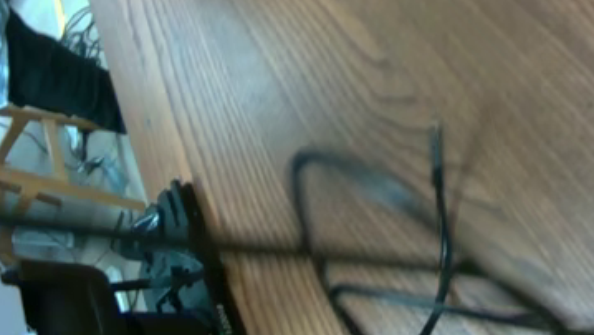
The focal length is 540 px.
Q1. For this image, determine the depth of the surface at [470, 85]. [inches] Use a full sentence.
A1. The camera sees the surface at [470, 85] at a depth of 12.8in.

Q2. Identify the one closer to the camera: the surface at [465, 224] or the surface at [255, 276]. Use a full sentence.
A2. The nearer to the camera, of the surface at [465, 224] and the surface at [255, 276], is the surface at [465, 224].

Q3. Find the distance between the surface at [487, 184] and the camera. [inches] Use a full sentence.
A3. Relative to the camera, the surface at [487, 184] sits at a depth of 11.9in.

Q4. how far away is the surface at [487, 184] from the surface at [219, 29]
[inches] Tell me briefly.
A4. Straight-line distance, the surface at [219, 29] to the surface at [487, 184]: 12.2in.

Q5. In this image, is the surface at [270, 320] over 20in away from the camera? Return a boolean.
A5. false

